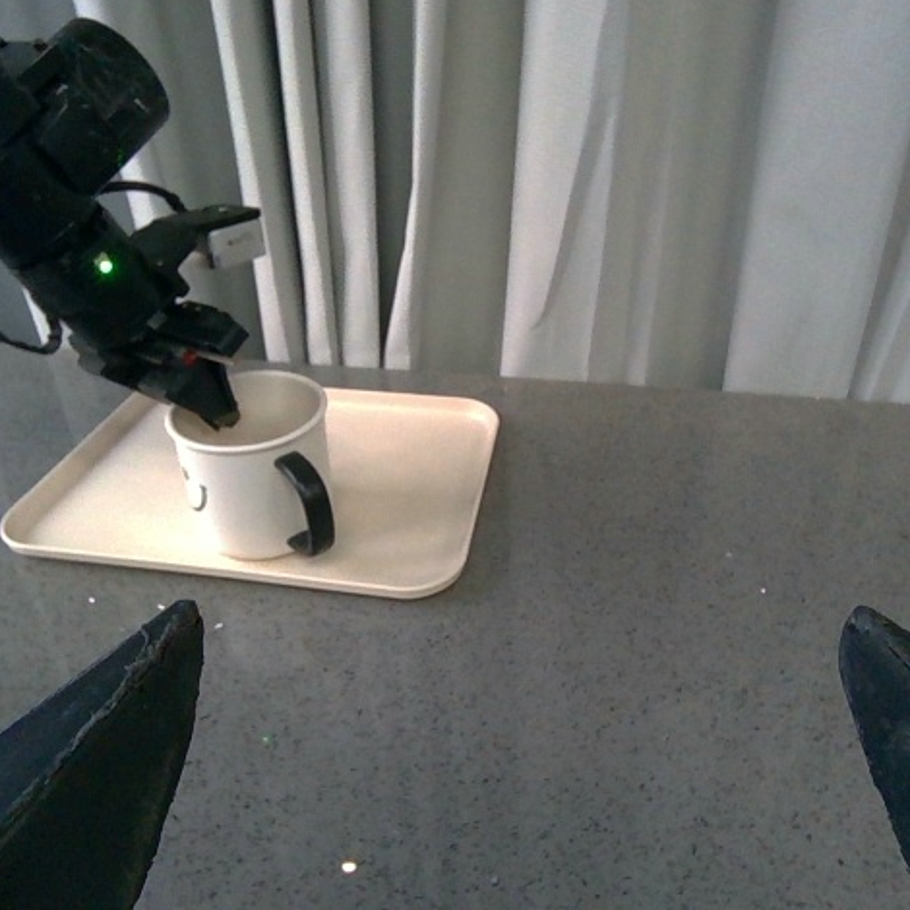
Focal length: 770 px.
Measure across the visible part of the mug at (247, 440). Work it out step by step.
Real size ≈ 12.2 cm
Opposite edges: (244, 375), (255, 559)
Size in pixels = √((255 − 244)² + (559 − 375)²) = 184 px
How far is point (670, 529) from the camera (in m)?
0.50
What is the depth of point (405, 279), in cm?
64.0
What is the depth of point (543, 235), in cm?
58.7
